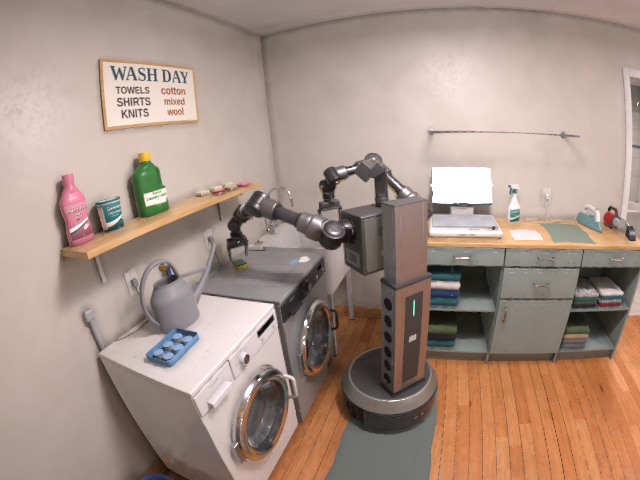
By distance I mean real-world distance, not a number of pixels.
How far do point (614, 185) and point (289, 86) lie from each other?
264.4 centimetres

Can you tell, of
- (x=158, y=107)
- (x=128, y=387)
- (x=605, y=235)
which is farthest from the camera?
(x=605, y=235)

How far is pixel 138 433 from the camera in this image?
121.4 cm

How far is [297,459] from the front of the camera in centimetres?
142.2

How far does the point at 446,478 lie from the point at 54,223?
2.044m

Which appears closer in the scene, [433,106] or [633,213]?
[433,106]

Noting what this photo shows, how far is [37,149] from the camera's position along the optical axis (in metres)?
0.813

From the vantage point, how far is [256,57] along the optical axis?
2.196 metres

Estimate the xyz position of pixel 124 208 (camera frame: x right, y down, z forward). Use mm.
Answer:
(-871, -140, 1244)

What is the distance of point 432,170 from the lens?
2.060m

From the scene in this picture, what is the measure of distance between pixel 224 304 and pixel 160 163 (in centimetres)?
76.7

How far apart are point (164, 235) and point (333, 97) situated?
1.542 meters

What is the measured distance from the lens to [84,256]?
869mm

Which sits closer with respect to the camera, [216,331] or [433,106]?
[216,331]

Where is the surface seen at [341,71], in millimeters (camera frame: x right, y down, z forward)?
(158, -1235, 2128)

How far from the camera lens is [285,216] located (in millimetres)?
1406

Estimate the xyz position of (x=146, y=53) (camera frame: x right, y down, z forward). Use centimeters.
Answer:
(-85.8, -92.3, 123.9)

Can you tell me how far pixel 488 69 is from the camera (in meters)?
1.776

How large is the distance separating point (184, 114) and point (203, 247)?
30.08 inches

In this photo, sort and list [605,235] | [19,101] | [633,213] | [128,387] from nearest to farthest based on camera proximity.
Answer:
[19,101] < [128,387] < [605,235] < [633,213]

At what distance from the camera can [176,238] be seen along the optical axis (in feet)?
5.151

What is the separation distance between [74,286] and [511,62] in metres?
2.771

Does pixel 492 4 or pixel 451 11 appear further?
pixel 451 11
